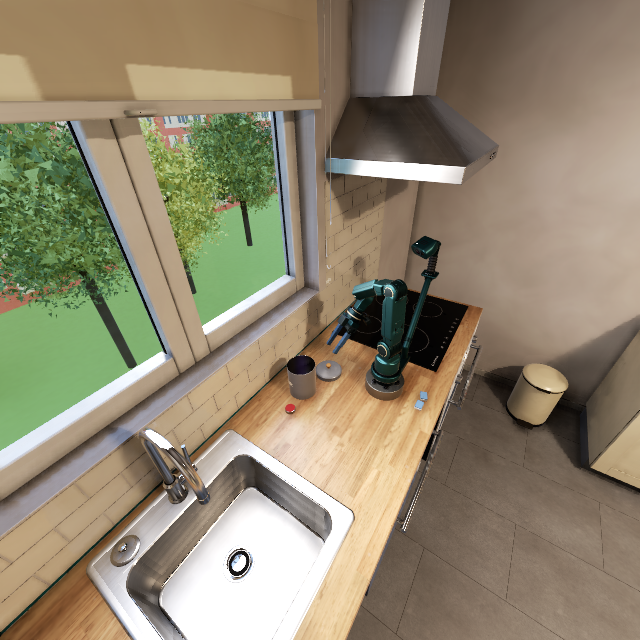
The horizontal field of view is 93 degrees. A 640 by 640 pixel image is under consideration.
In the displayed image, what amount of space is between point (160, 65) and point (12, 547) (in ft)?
3.26

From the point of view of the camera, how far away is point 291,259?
127.1cm

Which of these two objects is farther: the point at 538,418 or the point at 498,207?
the point at 538,418

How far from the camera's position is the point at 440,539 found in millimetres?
1553

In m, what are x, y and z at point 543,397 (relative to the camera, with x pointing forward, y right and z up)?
(1.914, 1.408, -0.488)

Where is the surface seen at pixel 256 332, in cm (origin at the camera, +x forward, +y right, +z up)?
(111.8, -23.4, -4.6)

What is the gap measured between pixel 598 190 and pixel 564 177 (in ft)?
0.56

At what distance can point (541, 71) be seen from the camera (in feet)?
4.82

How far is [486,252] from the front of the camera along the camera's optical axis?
200.3 centimetres

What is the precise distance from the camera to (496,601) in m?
1.36

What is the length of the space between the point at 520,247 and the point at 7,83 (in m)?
2.22

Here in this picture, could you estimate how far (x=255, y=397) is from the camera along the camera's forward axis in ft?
3.86

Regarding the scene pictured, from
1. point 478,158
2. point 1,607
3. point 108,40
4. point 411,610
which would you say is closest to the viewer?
point 108,40

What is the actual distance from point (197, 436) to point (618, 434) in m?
2.04

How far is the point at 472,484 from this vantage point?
1772 mm

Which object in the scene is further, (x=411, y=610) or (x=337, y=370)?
(x=411, y=610)

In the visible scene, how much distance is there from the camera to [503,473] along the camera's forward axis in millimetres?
1820

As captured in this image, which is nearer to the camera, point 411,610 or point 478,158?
point 478,158

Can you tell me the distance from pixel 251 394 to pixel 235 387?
11.1 centimetres

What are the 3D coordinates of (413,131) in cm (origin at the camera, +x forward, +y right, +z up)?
(96.0, 29.5, 59.6)

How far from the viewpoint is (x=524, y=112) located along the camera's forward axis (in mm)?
1573

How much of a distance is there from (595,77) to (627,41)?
132 mm

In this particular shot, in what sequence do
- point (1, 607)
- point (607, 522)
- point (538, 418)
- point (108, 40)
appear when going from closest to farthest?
point (108, 40) → point (1, 607) → point (607, 522) → point (538, 418)
